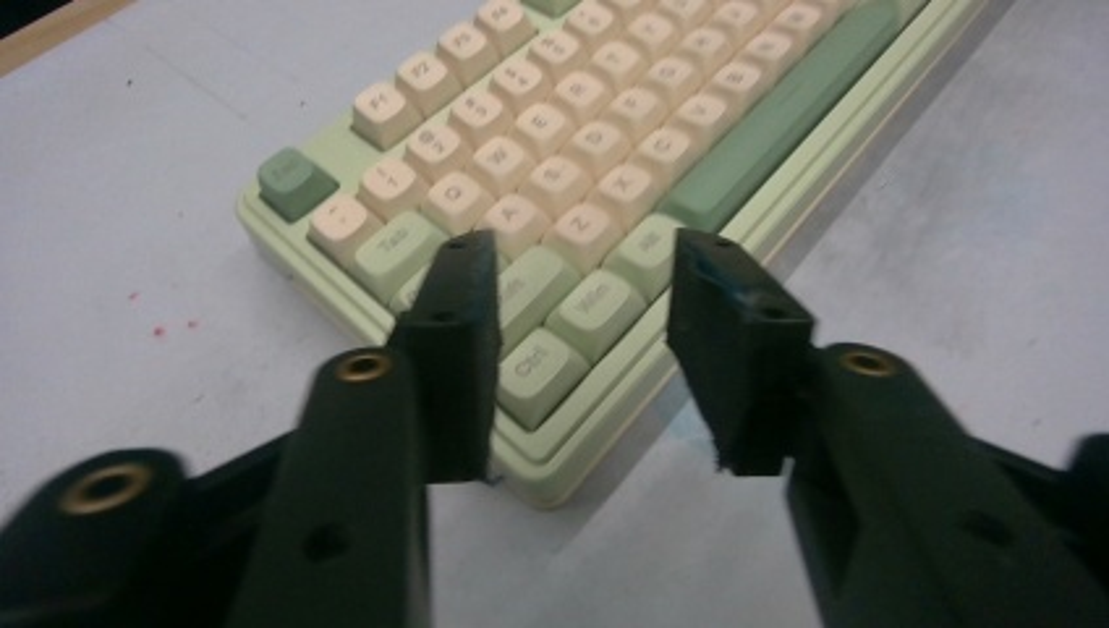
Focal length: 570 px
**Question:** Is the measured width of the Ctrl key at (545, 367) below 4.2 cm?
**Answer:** yes

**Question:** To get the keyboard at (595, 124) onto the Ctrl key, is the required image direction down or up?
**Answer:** down

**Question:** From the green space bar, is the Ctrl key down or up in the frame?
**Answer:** down

